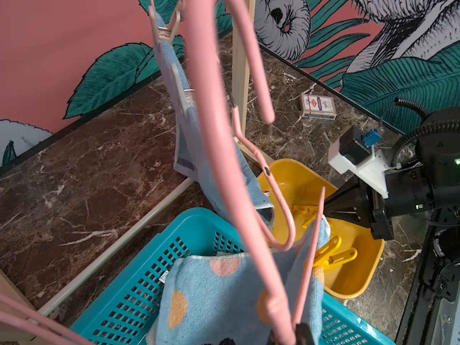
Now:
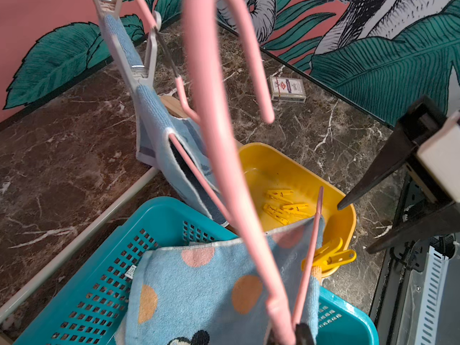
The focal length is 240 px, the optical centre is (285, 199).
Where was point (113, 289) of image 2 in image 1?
[147, 293]
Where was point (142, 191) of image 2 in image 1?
[177, 200]
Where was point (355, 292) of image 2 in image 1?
[380, 316]
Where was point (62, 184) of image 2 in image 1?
[107, 189]
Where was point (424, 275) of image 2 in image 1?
[455, 305]
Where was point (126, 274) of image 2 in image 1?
[160, 279]
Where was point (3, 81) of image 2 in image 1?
[66, 94]
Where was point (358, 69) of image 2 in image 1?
[390, 88]
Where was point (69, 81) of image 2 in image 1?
[118, 95]
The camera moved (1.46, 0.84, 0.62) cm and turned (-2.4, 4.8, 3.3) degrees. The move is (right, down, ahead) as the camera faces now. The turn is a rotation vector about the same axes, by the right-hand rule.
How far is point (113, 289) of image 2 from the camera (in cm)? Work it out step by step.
In image 1: (147, 293)
Lens distortion: small, but non-square pixels can throw off triangulation
Depth by eye: about 30.0 cm
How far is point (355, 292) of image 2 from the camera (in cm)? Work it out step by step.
In image 1: (380, 316)
Lens distortion: small, but non-square pixels can throw off triangulation
Depth by eye: about 44.0 cm
